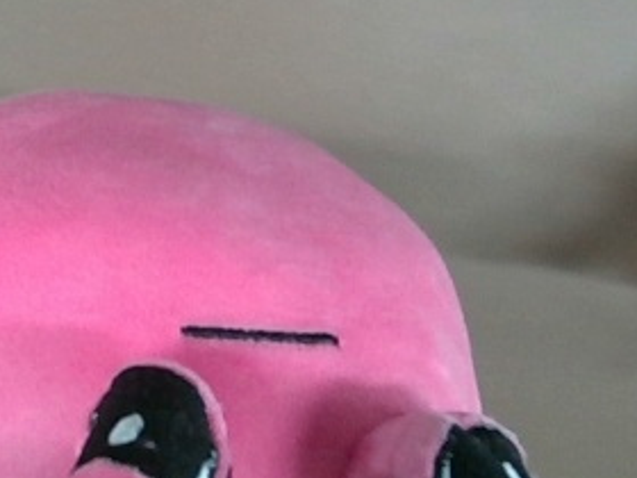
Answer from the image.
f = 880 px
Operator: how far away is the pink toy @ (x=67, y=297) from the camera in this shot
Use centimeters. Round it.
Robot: 19 centimeters
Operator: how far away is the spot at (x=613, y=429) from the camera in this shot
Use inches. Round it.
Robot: 22 inches
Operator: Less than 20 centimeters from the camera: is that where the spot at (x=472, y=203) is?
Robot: no
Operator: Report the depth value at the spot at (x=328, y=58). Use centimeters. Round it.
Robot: 46 centimeters
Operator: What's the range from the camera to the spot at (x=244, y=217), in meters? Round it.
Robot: 0.21 meters
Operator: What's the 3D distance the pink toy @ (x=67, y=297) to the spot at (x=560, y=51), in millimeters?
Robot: 370 millimeters
